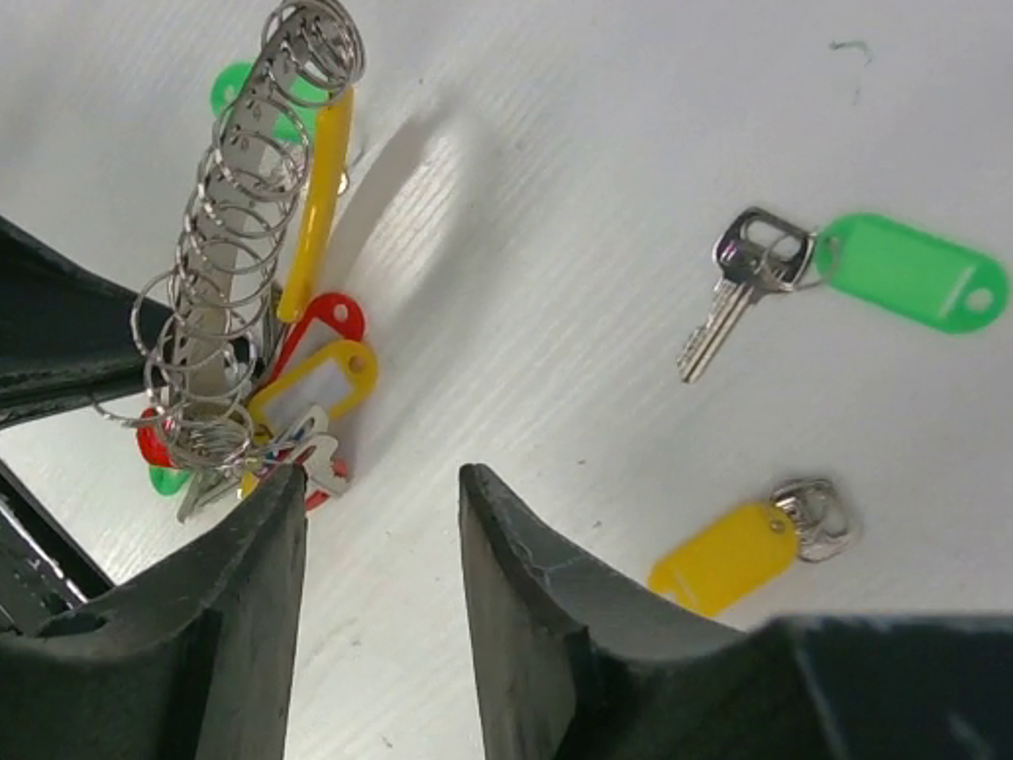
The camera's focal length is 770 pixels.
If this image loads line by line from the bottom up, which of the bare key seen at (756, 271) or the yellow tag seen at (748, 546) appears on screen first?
the yellow tag
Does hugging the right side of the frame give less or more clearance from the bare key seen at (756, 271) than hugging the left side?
less
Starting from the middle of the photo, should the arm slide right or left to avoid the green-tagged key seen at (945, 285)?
left
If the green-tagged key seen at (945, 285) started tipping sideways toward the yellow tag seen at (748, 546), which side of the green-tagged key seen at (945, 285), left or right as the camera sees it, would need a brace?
left
